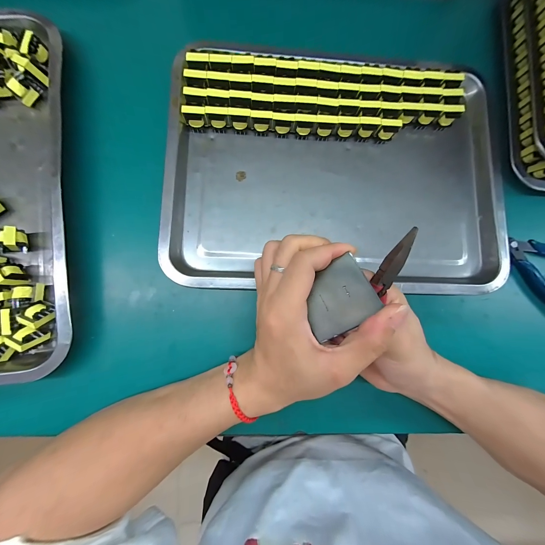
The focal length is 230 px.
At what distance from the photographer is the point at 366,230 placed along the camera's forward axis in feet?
0.877

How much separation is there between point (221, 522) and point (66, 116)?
1.497 ft

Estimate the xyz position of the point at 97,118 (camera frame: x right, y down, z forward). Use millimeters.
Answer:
(-210, -185, 275)

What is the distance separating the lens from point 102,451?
17.2 centimetres

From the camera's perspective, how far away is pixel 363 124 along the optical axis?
25.9cm

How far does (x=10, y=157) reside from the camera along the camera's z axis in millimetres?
255

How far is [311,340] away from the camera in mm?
153

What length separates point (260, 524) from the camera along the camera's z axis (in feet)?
0.729

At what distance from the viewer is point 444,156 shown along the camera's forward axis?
0.286 meters

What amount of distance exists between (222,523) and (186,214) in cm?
32.7

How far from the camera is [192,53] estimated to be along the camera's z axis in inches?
9.83

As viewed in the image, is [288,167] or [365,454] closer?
[288,167]

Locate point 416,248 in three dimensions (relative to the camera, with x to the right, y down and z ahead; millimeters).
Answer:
(176, -30, 279)

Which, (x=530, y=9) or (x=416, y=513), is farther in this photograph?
(x=530, y=9)

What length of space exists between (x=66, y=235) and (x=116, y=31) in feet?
1.114

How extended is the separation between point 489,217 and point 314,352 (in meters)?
0.273

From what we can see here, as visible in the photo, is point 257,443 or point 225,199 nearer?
point 225,199

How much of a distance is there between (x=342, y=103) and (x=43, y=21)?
0.329 metres

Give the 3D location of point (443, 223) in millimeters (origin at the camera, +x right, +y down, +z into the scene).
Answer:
(206, -59, 276)

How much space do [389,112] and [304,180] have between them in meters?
0.124

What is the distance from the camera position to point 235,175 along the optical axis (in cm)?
26.6
